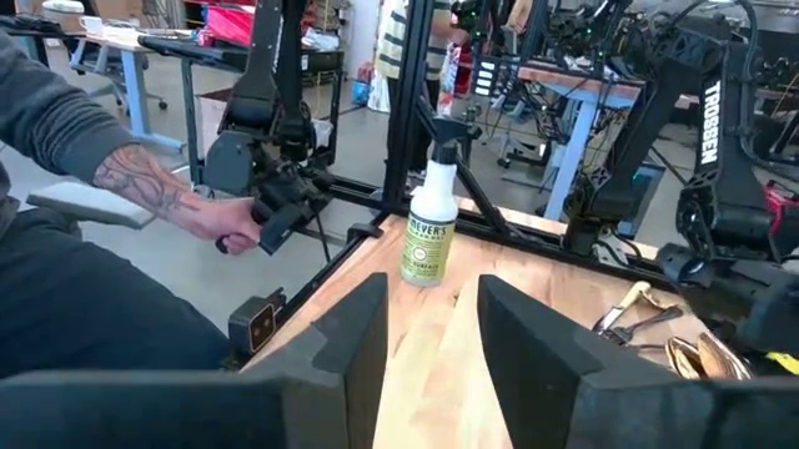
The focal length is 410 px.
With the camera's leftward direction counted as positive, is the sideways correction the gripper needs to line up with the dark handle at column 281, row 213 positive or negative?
positive
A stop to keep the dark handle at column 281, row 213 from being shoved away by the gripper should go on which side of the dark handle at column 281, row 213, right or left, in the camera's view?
left
